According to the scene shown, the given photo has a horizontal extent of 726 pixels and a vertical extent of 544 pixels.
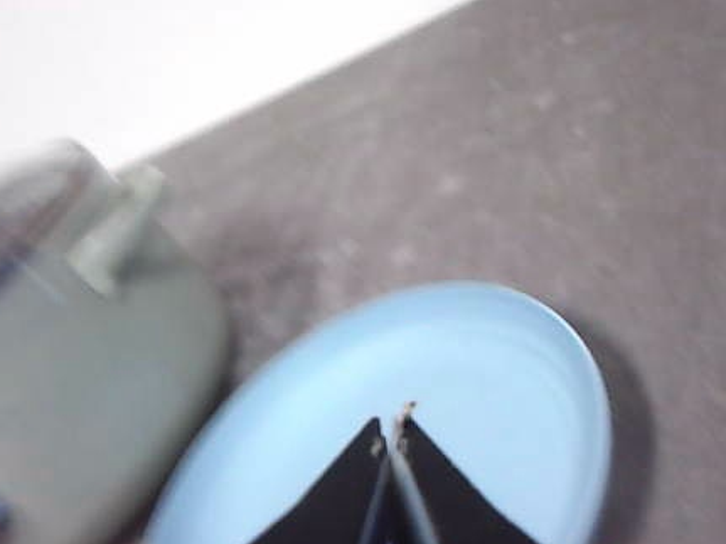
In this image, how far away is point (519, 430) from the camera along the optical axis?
0.287 metres

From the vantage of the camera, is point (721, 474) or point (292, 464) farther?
point (292, 464)

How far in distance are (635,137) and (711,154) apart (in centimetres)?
5.3

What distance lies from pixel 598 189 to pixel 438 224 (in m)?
0.099

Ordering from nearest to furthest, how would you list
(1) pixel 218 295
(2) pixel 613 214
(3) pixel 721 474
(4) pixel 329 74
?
1. (3) pixel 721 474
2. (2) pixel 613 214
3. (1) pixel 218 295
4. (4) pixel 329 74

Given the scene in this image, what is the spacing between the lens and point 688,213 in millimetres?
339

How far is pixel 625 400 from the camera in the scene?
0.278 meters

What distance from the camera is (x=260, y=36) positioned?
2.687 feet

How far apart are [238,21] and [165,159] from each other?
7.20 inches

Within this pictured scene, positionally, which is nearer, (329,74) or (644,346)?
(644,346)

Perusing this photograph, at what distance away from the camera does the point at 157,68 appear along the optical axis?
0.867m

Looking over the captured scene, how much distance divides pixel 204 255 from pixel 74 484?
0.952 feet

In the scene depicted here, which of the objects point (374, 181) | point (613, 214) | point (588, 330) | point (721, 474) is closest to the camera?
point (721, 474)

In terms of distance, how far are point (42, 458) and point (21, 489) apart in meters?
0.015

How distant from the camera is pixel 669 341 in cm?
28.8

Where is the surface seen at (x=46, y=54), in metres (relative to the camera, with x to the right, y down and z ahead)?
(-0.356, -0.245, 0.881)

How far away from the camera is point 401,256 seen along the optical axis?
0.446 meters

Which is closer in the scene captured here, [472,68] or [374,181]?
[374,181]

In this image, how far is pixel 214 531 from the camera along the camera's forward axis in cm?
33.1

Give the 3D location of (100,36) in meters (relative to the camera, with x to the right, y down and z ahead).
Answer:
(-0.287, -0.258, 0.852)

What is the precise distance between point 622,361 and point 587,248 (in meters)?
0.080

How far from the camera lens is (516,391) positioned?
304 mm

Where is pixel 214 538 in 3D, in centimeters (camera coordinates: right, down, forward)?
(-6.4, 11.5, 32.9)
